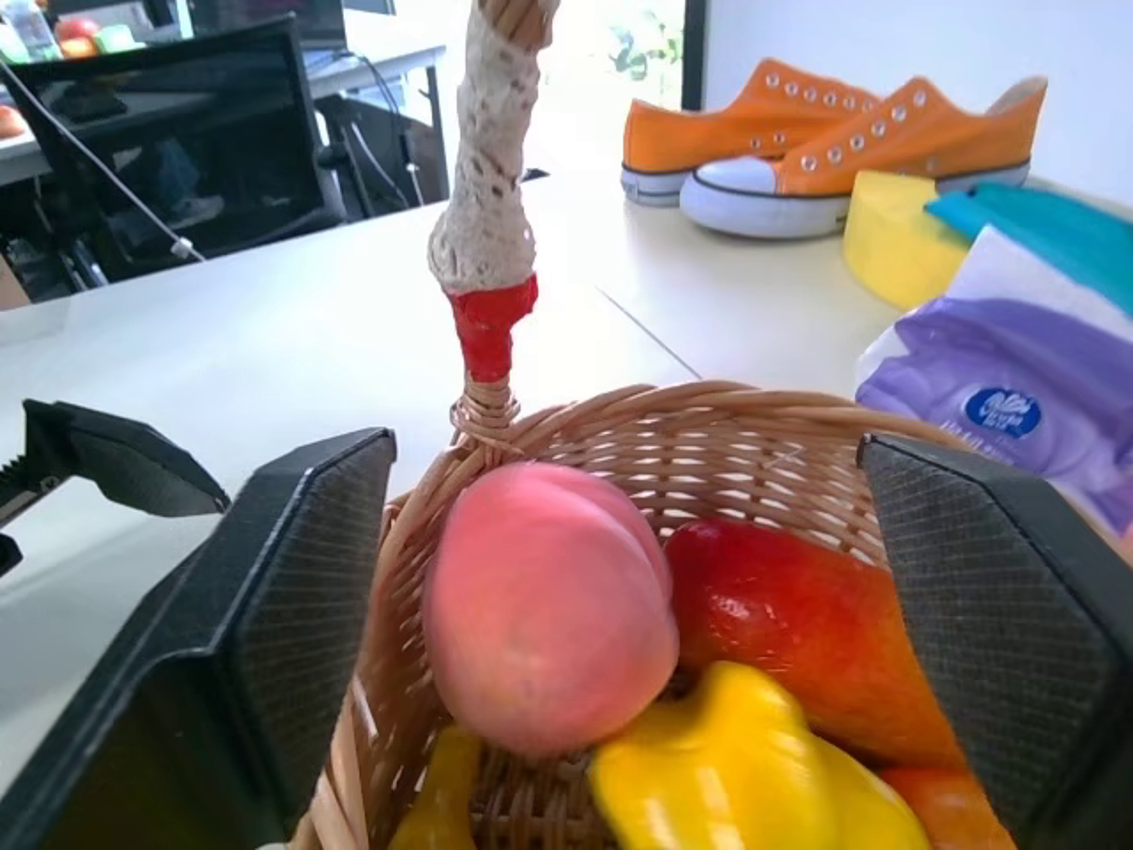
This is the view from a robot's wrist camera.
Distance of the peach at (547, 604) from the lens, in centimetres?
16.5
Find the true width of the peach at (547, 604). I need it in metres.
0.064
